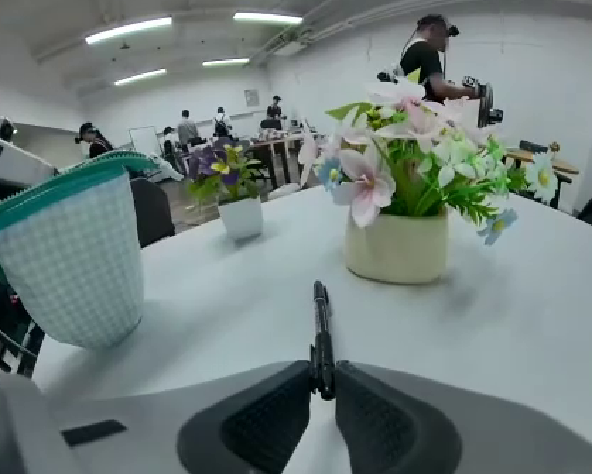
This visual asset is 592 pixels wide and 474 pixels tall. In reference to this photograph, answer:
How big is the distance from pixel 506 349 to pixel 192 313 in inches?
12.51

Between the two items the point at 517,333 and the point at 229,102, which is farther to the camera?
the point at 229,102

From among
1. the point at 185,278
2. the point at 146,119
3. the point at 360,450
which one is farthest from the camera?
the point at 146,119

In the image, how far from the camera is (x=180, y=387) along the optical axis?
0.483ft

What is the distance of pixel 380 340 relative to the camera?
160 mm

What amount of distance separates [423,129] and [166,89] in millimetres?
6026

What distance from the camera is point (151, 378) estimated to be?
15.5cm

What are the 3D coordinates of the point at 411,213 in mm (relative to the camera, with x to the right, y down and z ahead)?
(109, -24, 186)

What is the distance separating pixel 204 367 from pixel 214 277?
13.4 centimetres

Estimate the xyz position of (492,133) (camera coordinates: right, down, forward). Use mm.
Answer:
(174, -101, 139)

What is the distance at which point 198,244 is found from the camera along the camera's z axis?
37.5 cm

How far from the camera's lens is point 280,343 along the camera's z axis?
0.18 metres

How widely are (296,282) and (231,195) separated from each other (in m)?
0.17

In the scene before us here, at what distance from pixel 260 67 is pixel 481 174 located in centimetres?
632.7

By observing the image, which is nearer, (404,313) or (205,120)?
(404,313)

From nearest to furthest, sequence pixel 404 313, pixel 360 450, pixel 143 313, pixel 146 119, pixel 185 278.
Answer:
1. pixel 360 450
2. pixel 404 313
3. pixel 143 313
4. pixel 185 278
5. pixel 146 119

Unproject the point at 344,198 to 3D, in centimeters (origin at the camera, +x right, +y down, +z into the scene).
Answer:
(4.7, -3.9, 20.7)

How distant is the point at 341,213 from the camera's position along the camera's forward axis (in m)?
0.39

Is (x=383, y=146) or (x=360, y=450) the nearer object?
(x=360, y=450)

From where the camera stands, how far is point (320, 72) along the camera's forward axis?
4.25 meters

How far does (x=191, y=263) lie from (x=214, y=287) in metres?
0.09

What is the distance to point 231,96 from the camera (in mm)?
4676

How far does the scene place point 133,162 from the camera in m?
0.16
